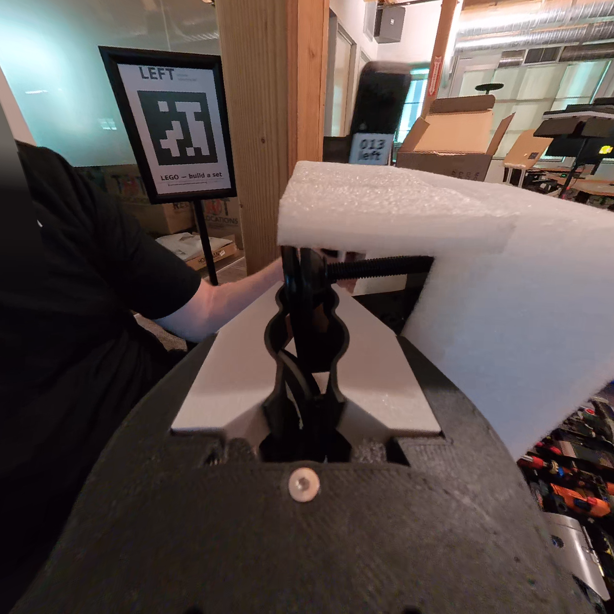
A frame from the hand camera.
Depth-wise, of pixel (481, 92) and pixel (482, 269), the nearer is pixel (482, 269).
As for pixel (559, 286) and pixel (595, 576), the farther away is pixel (595, 576).
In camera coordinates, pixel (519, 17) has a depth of 401.2 cm.
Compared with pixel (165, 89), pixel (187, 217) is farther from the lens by 232.9 cm.
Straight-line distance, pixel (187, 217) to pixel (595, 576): 338.7 cm.
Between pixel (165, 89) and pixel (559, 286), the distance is 83.9 cm.
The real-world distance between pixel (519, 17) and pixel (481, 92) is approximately 103.9 cm.
